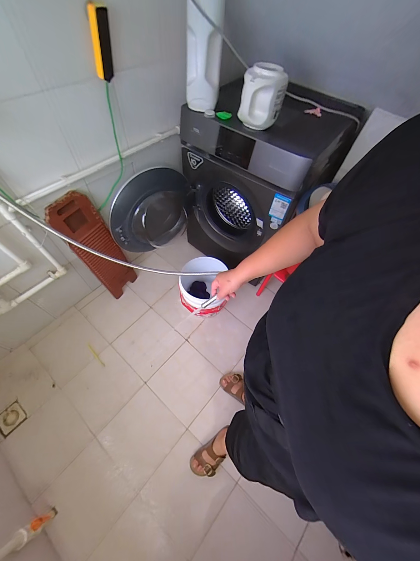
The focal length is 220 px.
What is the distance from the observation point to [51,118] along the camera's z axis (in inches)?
31.18

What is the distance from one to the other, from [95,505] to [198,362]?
69.5 cm

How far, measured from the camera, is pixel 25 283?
40.65 inches

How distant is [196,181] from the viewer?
1.220 meters

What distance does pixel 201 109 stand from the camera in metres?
0.886

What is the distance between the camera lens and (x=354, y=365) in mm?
192

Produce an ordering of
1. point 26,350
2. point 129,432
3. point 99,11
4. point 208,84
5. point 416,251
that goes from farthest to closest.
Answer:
point 26,350
point 129,432
point 208,84
point 99,11
point 416,251

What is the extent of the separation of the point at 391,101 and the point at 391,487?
120.0 cm

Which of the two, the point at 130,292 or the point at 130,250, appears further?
the point at 130,292

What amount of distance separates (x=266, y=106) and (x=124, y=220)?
70.2cm

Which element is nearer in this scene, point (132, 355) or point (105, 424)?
point (105, 424)

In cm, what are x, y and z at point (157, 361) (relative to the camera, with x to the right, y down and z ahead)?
(-28.8, 44.0, 119.9)

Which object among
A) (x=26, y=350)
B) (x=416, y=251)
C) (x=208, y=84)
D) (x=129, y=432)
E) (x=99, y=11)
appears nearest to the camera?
(x=416, y=251)

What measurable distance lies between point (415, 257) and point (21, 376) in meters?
1.569

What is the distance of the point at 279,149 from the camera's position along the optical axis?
0.787 m

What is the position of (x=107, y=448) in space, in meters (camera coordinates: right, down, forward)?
(-0.471, 0.771, 1.009)

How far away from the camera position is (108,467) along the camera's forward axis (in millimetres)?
978

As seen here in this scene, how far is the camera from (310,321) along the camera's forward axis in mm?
232

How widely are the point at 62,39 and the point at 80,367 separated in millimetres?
1313

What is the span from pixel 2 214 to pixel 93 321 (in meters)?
0.714

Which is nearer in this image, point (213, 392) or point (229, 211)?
point (213, 392)

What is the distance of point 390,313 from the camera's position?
18.0 centimetres

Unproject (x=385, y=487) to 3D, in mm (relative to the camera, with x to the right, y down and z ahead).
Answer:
(123, 145, 154)
